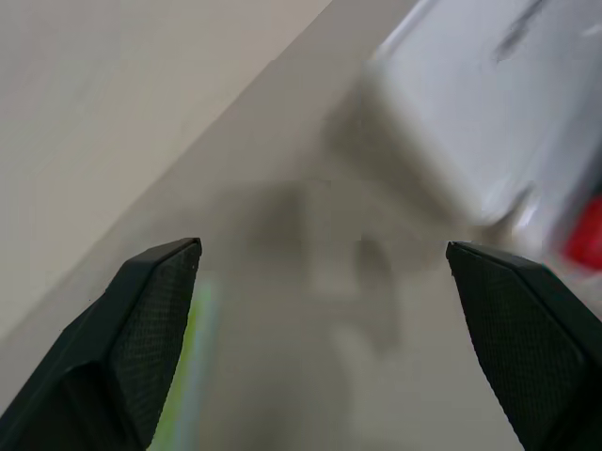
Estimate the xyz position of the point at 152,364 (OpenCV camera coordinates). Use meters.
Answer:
(-0.028, 0.026, 0.070)

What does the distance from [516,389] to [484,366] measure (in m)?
0.013

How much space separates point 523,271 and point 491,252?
0.015 m

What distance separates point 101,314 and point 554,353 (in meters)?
0.077

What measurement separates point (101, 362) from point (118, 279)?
0.81 inches

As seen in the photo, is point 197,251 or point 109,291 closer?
point 109,291

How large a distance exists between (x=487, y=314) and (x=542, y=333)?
0.060 feet

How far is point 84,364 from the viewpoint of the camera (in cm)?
5.5

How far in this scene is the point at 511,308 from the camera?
0.242ft

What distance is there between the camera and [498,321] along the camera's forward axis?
0.078m

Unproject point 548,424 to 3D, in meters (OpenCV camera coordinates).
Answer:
(0.042, 0.034, 0.063)

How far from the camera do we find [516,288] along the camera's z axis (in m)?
0.072

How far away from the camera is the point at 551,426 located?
6.2cm

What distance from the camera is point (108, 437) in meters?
0.063

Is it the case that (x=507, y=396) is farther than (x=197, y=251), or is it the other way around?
(x=197, y=251)

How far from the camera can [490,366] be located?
0.081m

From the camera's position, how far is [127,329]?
2.40 inches

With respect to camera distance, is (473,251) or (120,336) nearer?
(120,336)

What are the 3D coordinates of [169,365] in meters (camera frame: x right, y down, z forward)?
(-0.028, 0.030, 0.080)

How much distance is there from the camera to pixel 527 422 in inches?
2.68
